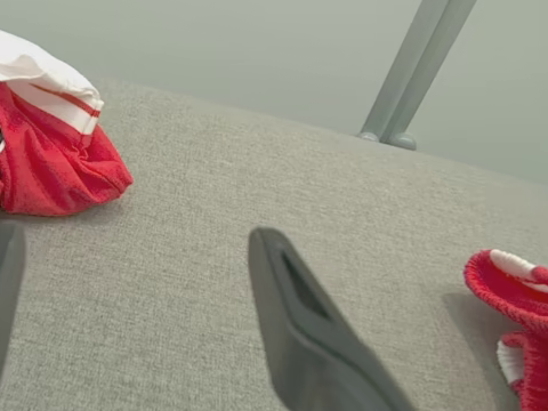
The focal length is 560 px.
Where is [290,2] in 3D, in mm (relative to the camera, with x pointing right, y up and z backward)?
(17, 239, -691)

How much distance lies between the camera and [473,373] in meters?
0.271

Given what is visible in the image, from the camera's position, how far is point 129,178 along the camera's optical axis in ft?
0.853

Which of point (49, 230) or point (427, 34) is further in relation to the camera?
point (427, 34)

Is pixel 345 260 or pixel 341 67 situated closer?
pixel 345 260

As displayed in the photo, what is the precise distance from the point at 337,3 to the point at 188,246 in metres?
0.510

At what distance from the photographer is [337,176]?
1.269ft

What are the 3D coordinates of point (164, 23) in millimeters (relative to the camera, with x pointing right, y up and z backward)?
(-133, 226, -683)

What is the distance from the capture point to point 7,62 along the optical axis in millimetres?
220

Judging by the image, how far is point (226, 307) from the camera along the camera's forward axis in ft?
0.818

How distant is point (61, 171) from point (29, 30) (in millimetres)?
521

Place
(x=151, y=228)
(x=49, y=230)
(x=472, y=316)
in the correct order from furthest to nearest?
1. (x=472, y=316)
2. (x=151, y=228)
3. (x=49, y=230)

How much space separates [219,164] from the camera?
34.7 cm

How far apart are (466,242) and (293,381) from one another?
0.300 metres

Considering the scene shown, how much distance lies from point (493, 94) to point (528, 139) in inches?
3.46

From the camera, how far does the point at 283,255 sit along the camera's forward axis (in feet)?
0.316

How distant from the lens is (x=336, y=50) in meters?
0.731

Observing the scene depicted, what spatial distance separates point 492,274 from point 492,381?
0.047 metres

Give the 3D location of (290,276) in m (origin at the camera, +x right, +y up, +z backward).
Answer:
(0.002, -0.011, -0.093)

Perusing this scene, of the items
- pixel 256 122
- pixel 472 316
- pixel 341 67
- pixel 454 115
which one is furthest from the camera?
pixel 454 115

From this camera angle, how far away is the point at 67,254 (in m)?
0.240

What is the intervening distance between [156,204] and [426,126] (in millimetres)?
596

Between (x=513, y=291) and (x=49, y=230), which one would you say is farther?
(x=513, y=291)
